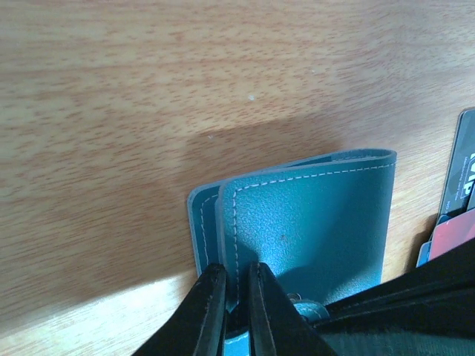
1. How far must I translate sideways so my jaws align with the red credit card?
14 cm to the right.
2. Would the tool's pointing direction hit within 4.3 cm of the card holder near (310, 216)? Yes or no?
Yes.
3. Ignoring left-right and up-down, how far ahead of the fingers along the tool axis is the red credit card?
8 cm.
